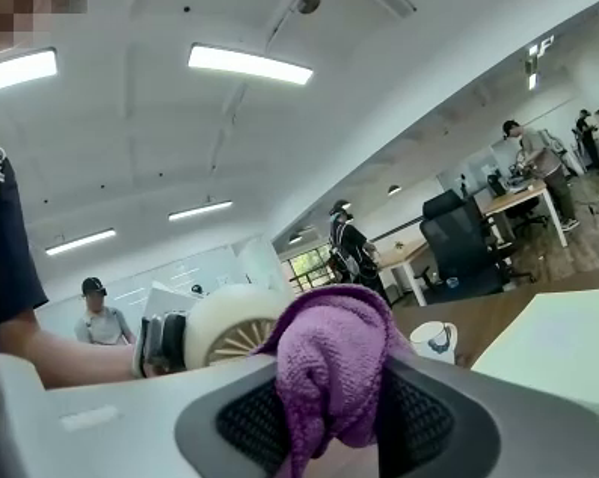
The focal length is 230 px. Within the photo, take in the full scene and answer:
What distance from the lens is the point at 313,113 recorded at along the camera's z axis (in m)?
3.720

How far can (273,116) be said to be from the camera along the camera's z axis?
12.485 feet

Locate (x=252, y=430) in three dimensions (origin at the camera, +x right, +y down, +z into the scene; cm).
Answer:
(-2.0, 7.0, 7.1)

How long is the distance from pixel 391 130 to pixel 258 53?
1938 millimetres

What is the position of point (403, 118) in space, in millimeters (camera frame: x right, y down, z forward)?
(1309, -1597, 2558)

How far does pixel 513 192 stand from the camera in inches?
85.04

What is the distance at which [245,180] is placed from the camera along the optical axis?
5.641 meters

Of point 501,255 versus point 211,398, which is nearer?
point 211,398

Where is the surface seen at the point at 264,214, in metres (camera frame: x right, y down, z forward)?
(-0.929, -0.640, 6.116)

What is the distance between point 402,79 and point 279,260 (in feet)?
16.544

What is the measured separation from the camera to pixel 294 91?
3320 mm

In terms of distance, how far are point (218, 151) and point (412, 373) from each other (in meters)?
4.766

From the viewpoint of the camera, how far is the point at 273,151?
4.883 meters

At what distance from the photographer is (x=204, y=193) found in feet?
17.466

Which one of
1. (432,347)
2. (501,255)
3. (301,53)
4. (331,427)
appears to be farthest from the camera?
(301,53)

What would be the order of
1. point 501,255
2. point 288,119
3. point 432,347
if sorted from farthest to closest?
point 288,119
point 501,255
point 432,347

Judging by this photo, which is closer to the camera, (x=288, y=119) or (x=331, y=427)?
(x=331, y=427)

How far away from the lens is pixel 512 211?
2.667m

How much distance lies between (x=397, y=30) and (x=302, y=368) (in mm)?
3677

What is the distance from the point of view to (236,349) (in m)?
0.115

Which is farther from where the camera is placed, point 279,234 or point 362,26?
point 279,234

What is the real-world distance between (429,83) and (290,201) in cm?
350.9

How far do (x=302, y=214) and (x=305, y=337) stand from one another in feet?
15.910
